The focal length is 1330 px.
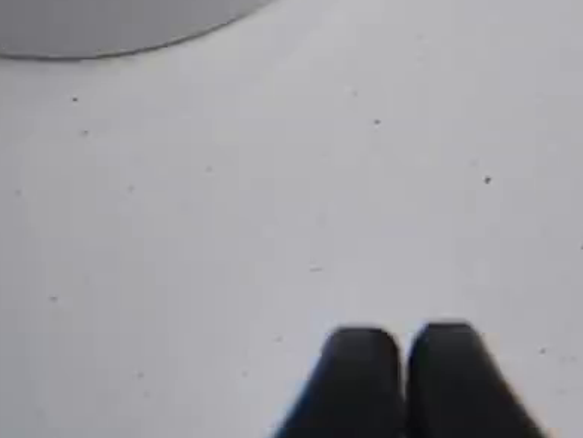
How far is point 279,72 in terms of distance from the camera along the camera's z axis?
28.9 centimetres

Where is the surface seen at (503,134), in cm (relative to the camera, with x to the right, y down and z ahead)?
(4.5, -1.8, 28.2)

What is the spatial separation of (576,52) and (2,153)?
0.125 meters

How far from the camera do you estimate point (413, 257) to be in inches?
10.58

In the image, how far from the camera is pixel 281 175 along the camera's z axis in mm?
277

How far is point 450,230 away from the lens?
27.2cm

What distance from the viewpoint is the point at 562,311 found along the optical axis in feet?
0.866

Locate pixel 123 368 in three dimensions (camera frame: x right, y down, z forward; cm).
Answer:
(-3.1, 2.8, 25.8)

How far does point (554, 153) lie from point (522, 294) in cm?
3.4

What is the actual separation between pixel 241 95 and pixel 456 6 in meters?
0.054

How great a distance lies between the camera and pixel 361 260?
0.268m

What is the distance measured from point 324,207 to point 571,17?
0.247ft

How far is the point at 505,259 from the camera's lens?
0.269m

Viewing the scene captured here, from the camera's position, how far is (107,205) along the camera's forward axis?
27.4cm

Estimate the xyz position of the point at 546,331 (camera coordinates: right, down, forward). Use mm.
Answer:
(50, 22, 262)

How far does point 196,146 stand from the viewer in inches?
11.04
